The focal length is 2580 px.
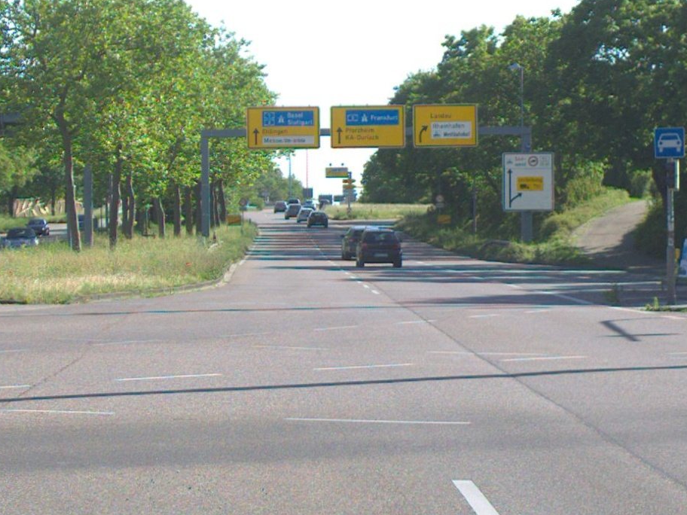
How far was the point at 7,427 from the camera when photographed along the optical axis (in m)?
19.5

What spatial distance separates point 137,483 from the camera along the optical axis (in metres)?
15.5

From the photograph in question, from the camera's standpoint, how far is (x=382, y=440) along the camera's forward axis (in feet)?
60.8

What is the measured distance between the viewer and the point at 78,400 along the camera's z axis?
22211 millimetres

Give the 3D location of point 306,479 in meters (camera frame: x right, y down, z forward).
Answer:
(-0.22, 1.34, 15.65)

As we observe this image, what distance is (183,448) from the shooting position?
17765 millimetres

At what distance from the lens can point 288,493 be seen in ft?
49.0

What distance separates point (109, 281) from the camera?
171 feet

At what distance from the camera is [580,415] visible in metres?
20.7

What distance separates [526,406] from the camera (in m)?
21.5

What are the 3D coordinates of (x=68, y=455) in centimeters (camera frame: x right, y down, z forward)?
(-183, 131, 1706)

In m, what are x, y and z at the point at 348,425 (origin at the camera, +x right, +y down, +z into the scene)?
(0.04, 1.28, 19.90)
